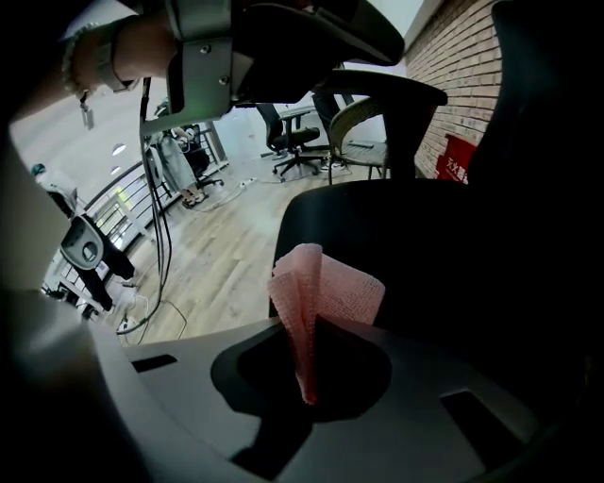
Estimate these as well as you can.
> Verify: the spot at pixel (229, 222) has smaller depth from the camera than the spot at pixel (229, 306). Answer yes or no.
no
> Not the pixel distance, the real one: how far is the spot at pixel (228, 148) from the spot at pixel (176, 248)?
approx. 3160 millimetres
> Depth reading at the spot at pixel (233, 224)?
approx. 1132 millimetres
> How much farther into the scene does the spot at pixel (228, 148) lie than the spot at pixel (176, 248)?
approx. 1902 millimetres
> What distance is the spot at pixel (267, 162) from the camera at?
approx. 2476 millimetres
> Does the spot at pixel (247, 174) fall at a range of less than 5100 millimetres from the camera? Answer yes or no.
yes
